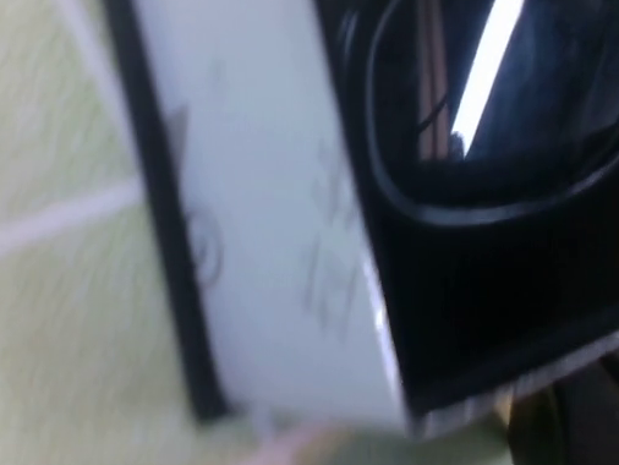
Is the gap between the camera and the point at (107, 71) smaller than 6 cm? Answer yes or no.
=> no
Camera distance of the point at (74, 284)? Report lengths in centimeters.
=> ~8.9 cm
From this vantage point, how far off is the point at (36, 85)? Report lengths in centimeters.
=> ~8.9 cm
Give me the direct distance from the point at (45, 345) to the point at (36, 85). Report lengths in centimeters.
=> ~3.1 cm
